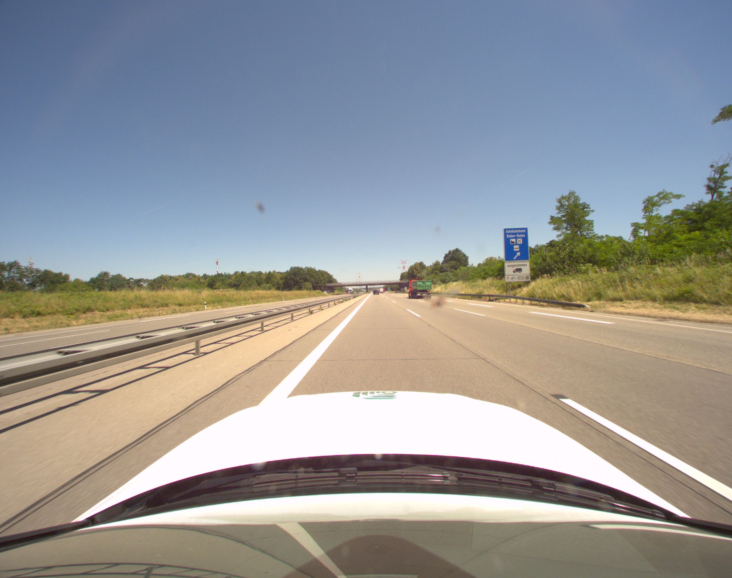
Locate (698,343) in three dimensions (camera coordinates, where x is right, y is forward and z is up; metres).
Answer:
(8.63, 7.22, -1.47)

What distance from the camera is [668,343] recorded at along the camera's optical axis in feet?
24.1

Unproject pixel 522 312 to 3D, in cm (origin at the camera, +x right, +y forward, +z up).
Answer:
(962, 1735, -156)

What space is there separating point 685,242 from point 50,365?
3317 centimetres

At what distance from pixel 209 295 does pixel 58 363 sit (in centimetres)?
4642

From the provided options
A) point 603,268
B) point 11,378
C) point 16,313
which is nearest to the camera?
point 11,378

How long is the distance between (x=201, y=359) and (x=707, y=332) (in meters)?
15.1

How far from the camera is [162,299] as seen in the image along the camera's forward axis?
3299 cm

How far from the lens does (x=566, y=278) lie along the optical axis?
2657 cm

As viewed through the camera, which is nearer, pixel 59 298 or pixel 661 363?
pixel 661 363

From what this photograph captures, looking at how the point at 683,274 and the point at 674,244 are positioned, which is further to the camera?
the point at 674,244

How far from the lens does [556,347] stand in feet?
22.9

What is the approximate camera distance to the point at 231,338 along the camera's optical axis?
9236mm

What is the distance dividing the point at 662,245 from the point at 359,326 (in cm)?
3405

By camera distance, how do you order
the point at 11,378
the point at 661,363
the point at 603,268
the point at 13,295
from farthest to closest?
the point at 603,268 → the point at 13,295 → the point at 661,363 → the point at 11,378

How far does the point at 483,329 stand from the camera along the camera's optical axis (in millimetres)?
10214

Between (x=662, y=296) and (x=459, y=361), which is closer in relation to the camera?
(x=459, y=361)

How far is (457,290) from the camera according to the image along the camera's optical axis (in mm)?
54700

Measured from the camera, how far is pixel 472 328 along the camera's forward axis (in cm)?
1045

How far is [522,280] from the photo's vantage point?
107 ft

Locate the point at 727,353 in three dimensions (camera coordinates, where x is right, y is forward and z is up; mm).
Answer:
(7942, 6109, -1459)

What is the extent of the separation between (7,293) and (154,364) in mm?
27201

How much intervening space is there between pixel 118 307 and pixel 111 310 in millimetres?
688
